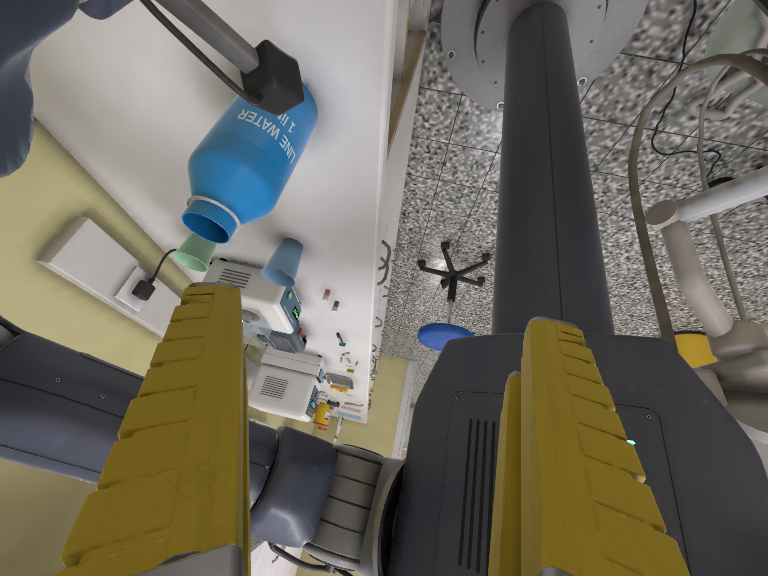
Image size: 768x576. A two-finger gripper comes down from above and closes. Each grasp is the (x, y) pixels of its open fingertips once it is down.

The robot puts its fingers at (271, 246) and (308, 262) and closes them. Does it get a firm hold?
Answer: No

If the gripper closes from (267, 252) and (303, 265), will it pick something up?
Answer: Yes

